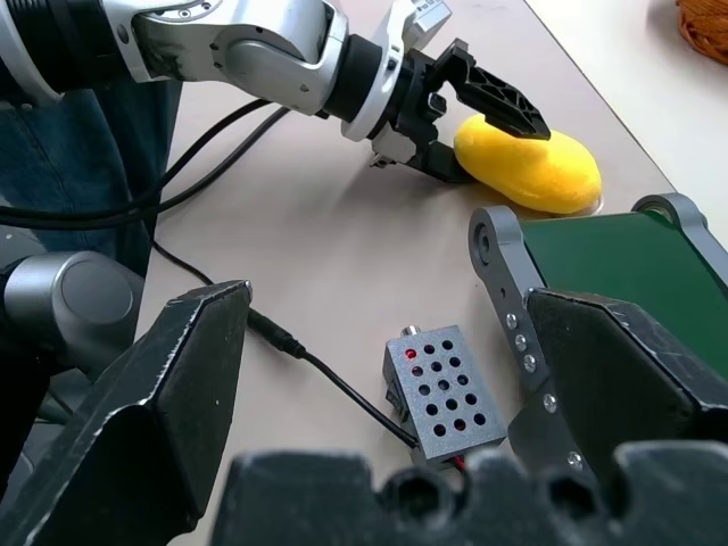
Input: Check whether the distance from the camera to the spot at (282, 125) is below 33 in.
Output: Yes
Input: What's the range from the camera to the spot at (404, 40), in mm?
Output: 277
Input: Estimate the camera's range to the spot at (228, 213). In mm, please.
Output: 300
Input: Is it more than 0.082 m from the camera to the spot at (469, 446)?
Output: Yes
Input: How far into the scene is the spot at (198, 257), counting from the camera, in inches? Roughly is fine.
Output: 11
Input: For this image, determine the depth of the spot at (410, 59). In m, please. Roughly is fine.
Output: 0.26
